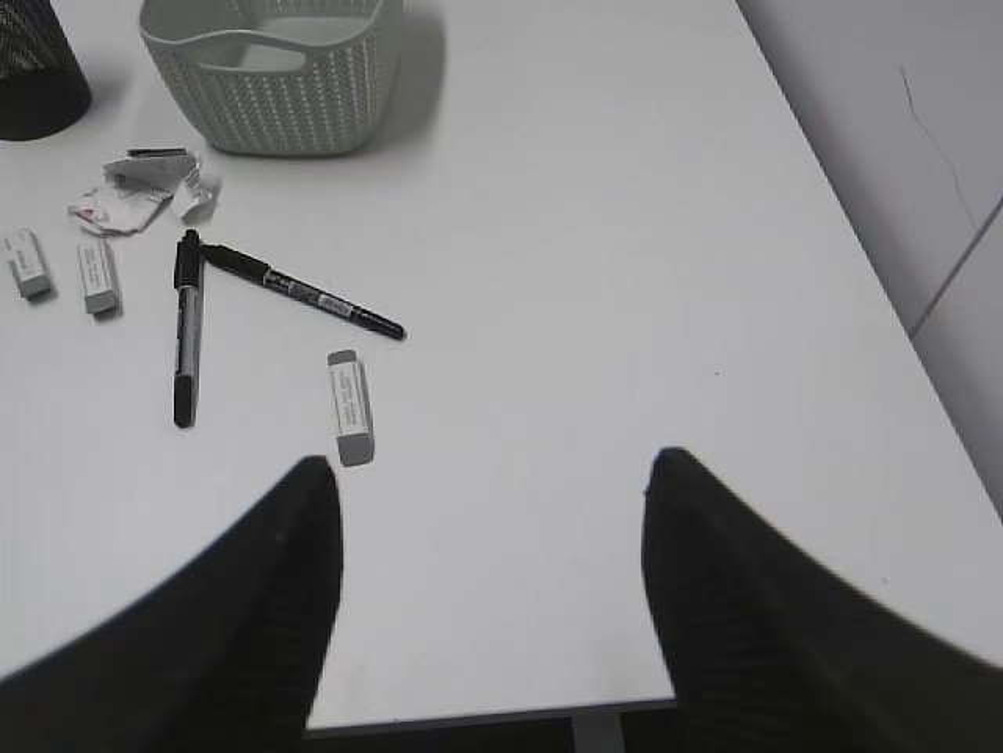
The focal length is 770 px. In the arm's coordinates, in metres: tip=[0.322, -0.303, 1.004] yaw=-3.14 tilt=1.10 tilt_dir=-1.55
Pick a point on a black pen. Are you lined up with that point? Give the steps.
Black pen: at (221, 258)
Going straight down, the gripper lands: below the picture
Gap right in the picture ≈ -0.166 m
Gap up in the picture ≈ 0.278 m
Picture right, in the arm's axes = (cos(yaw), sin(yaw)) = (cos(-3.14), sin(-3.14)) = (-1.000, -0.002)
Picture up, in the arm's axes = (-sin(yaw), cos(yaw)) = (0.002, -1.000)
Move = gap right × picture right + gap up × picture up = -0.166 × (-1.000, -0.002) + 0.278 × (0.002, -1.000) = (0.167, -0.278) m
New position = tip + move = (0.322, -0.303) + (0.167, -0.278) = (0.489, -0.581) m
Length of the move = √(0.167² + (-0.278)²) = 0.324 m
Lined up (within 0.02 m)? 0.324 ≥ 0.02, so no
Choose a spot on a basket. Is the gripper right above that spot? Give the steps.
Basket: at (273, 77)
Going straight down, the gripper lands: below the picture
Gap right in the picture ≈ -0.132 m
Gap up in the picture ≈ 0.363 m
Picture right, in the arm's axes = (cos(yaw), sin(yaw)) = (cos(-3.14), sin(-3.14)) = (-1.000, -0.002)
Picture up, in the arm's axes = (-sin(yaw), cos(yaw)) = (0.002, -1.000)
Move = gap right × picture right + gap up × picture up = -0.132 × (-1.000, -0.002) + 0.363 × (0.002, -1.000) = (0.133, -0.363) m
New position = tip + move = (0.322, -0.303) + (0.133, -0.363) = (0.455, -0.666) m
Length of the move = √(0.133² + (-0.363)²) = 0.387 m
Lined up (within 0.02 m)? 0.387 ≥ 0.02, so no
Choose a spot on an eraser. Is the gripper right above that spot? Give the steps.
Eraser: at (25, 259)
Going straight down, the gripper lands: below the picture
Gap right in the picture ≈ -0.278 m
Gap up in the picture ≈ 0.274 m
Picture right, in the arm's axes = (cos(yaw), sin(yaw)) = (cos(-3.14), sin(-3.14)) = (-1.000, -0.002)
Picture up, in the arm's axes = (-sin(yaw), cos(yaw)) = (0.002, -1.000)
Move = gap right × picture right + gap up × picture up = -0.278 × (-1.000, -0.002) + 0.274 × (0.002, -1.000) = (0.279, -0.273) m
New position = tip + move = (0.322, -0.303) + (0.279, -0.273) = (0.601, -0.576) m
Length of the move = √(0.279² + (-0.273)²) = 0.390 m
Lined up (within 0.02 m)? 0.390 ≥ 0.02, so no
